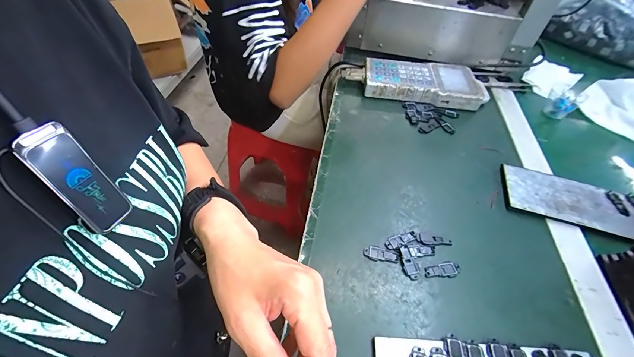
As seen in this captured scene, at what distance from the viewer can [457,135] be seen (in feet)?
1.582

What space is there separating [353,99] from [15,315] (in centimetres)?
48.1

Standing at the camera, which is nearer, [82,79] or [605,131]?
[82,79]

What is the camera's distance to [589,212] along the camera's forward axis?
15.26 inches

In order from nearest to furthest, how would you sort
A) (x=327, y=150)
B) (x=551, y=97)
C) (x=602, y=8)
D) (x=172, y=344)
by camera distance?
(x=172, y=344)
(x=327, y=150)
(x=551, y=97)
(x=602, y=8)

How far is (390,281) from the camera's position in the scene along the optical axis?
12.51 inches

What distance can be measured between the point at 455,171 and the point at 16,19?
0.462 meters

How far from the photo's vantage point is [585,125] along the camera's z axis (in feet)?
1.765

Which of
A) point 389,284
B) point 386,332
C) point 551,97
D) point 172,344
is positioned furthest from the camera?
point 551,97

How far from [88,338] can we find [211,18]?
0.632 metres

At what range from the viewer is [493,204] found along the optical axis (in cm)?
38.8

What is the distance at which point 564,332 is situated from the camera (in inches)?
11.43

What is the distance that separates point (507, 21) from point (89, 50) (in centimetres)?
61.0

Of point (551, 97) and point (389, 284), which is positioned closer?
point (389, 284)

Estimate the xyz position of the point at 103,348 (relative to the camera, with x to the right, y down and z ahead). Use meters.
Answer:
(-0.127, 0.102, 0.178)

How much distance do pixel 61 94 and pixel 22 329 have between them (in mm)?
130

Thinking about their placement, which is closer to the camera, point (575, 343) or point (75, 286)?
point (75, 286)

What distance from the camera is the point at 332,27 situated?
49.6 centimetres

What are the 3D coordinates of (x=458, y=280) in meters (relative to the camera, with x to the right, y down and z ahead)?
(0.153, 0.110, 0.323)

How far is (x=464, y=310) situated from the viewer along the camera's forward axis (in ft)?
0.980

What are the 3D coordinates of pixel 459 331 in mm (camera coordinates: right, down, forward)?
(135, 145, 284)

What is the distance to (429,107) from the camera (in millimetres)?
514

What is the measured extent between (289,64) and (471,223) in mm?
390
